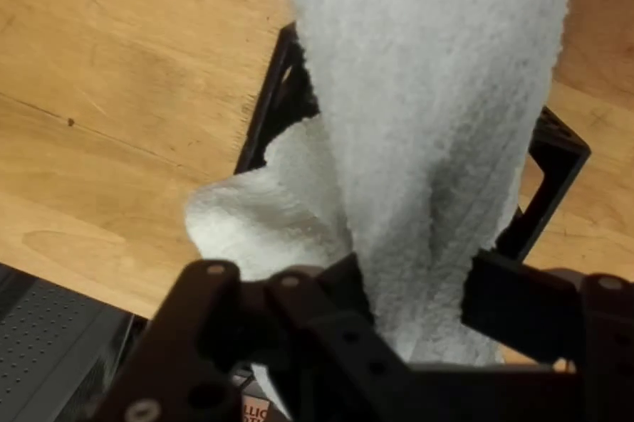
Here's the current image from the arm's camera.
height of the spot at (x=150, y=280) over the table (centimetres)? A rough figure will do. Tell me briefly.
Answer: It's 0 cm up.
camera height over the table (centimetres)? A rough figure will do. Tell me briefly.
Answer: The camera is at 34 cm.
